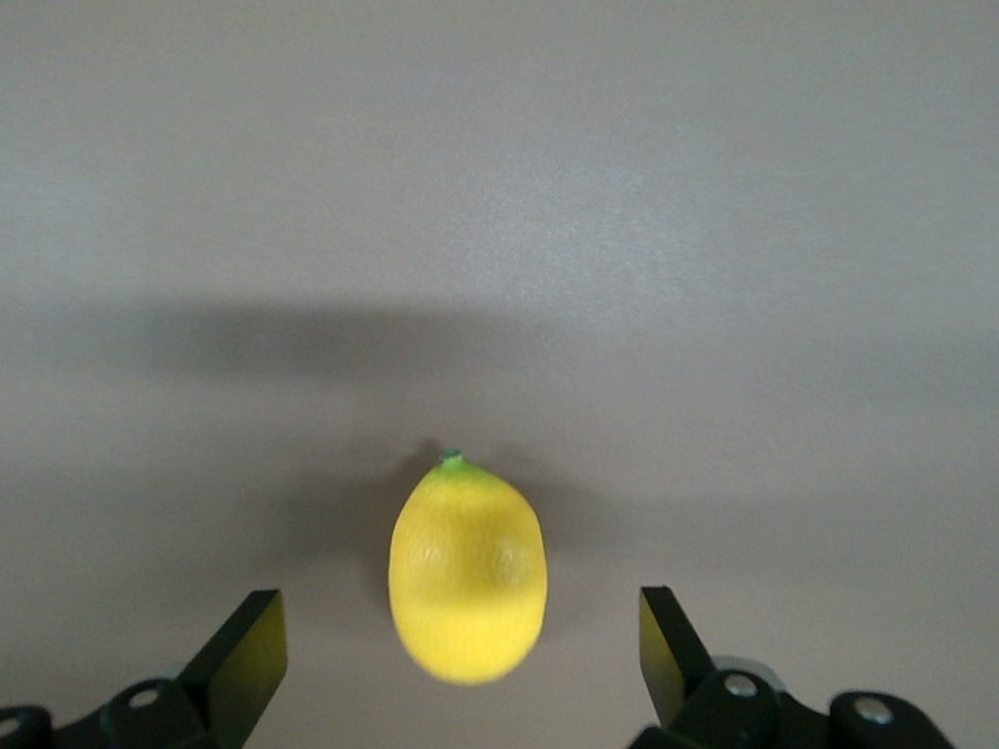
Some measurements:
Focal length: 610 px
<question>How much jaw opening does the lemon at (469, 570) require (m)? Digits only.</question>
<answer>0.057</answer>
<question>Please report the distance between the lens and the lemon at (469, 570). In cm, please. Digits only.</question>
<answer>20.3</answer>
